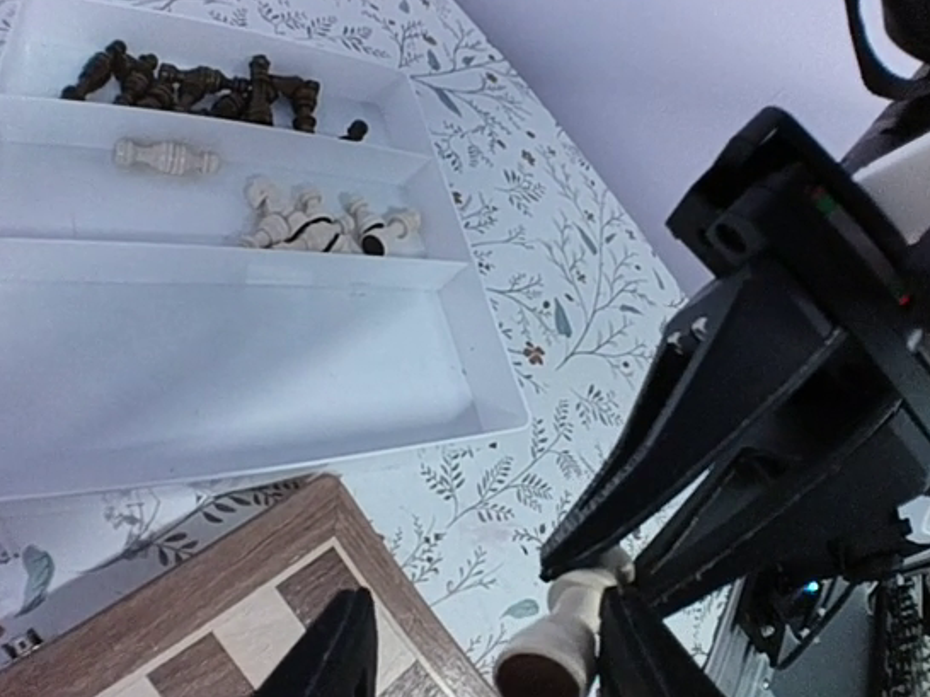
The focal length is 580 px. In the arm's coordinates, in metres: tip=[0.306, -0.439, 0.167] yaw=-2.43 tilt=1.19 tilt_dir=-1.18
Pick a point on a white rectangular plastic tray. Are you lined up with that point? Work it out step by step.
White rectangular plastic tray: pixel (218, 346)
Spot straight below the gripper: (257, 636)
Gap right in the picture ≈ -0.034 m
Gap up in the picture ≈ 0.124 m
Picture right, in the arm's axes = (cos(yaw), sin(yaw)) = (cos(-2.43), sin(-2.43)) = (-0.757, -0.653)
Picture up, in the arm's axes = (-sin(yaw), cos(yaw)) = (0.653, -0.757)
Move = gap right × picture right + gap up × picture up = -0.034 × (-0.757, -0.653) + 0.124 × (0.653, -0.757) = (0.107, -0.072) m
Goal = tip + move = (0.306, -0.439) + (0.107, -0.072) = (0.413, -0.511) m
Distance to move = √(0.107² + (-0.072)²) = 0.129 m
Lined up (within 0.02 m)? 0.129 ≥ 0.02, so no
